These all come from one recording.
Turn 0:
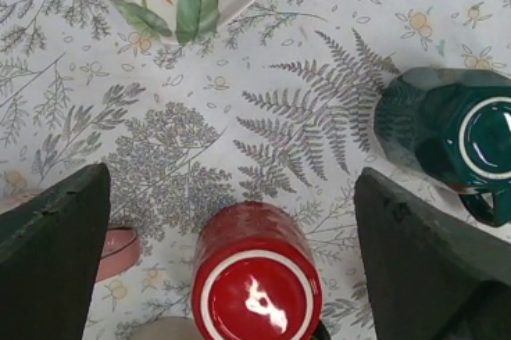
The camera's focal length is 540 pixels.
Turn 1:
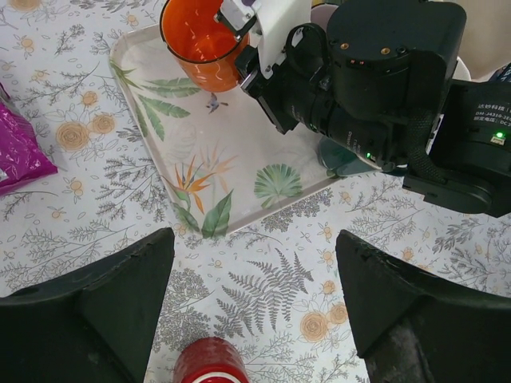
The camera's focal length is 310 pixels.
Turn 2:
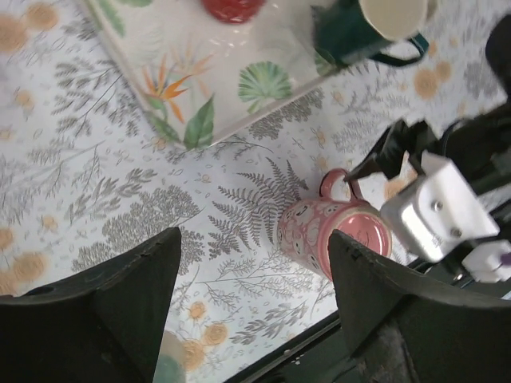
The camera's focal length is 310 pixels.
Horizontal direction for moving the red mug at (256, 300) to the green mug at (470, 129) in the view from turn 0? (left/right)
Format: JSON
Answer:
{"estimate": "right"}
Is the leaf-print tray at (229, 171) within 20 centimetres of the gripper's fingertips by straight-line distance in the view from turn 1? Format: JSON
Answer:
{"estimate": false}
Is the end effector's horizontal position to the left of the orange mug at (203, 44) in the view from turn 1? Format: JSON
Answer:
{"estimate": false}
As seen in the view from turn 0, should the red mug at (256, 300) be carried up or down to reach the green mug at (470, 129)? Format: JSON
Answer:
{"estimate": "up"}
